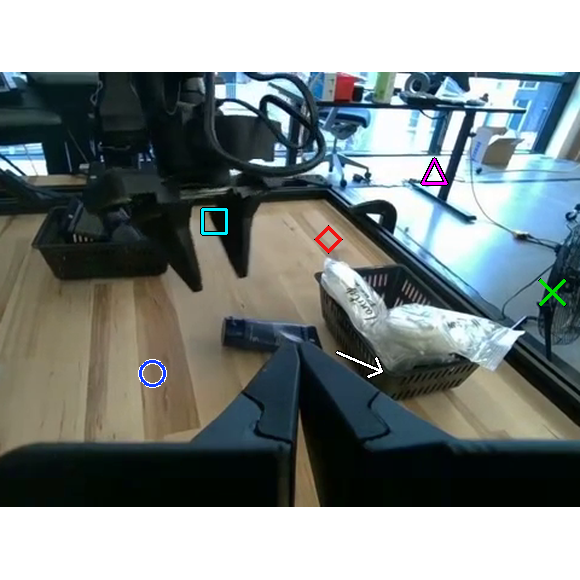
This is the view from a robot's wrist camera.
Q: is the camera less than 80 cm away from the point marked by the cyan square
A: yep
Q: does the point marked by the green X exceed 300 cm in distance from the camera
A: nope
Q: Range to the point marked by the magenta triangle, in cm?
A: around 368.4 cm
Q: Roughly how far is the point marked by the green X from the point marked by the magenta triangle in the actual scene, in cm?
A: around 238.6 cm
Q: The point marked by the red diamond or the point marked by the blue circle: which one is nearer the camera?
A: the point marked by the blue circle
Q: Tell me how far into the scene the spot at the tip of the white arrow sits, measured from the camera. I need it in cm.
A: around 33.3 cm
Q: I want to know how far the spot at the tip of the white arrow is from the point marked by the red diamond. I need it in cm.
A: around 31.7 cm
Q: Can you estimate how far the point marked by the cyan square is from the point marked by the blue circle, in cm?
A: around 15.3 cm
